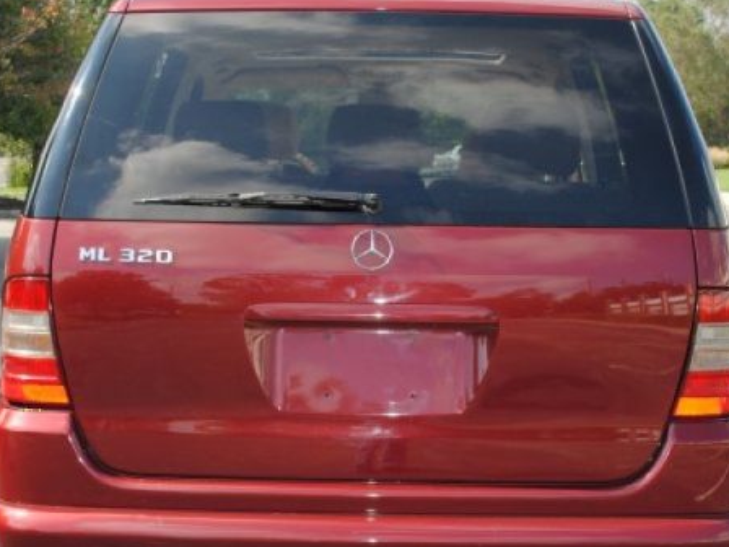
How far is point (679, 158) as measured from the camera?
11.3 ft

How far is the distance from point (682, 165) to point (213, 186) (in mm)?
1157

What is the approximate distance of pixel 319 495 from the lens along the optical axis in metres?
3.31

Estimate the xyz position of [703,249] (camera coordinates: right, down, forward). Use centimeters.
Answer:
(83, -6, 339)

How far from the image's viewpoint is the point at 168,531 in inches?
131

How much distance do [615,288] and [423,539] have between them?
2.48ft

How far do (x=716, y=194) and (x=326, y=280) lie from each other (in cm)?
99

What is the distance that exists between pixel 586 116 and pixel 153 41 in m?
1.12

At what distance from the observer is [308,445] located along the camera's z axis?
3321 mm

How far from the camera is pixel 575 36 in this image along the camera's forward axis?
11.7 ft

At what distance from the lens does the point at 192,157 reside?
343cm

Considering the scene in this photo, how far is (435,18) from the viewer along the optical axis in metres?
3.56

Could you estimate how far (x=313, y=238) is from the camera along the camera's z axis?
3.33 m

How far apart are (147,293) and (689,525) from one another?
1431 millimetres

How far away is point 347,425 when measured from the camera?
10.9ft

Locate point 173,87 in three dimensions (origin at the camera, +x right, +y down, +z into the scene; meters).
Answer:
(-0.49, -0.47, 3.54)

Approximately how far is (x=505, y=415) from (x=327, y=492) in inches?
18.3

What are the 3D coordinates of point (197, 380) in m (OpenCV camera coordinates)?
(-0.41, 0.26, 3.36)
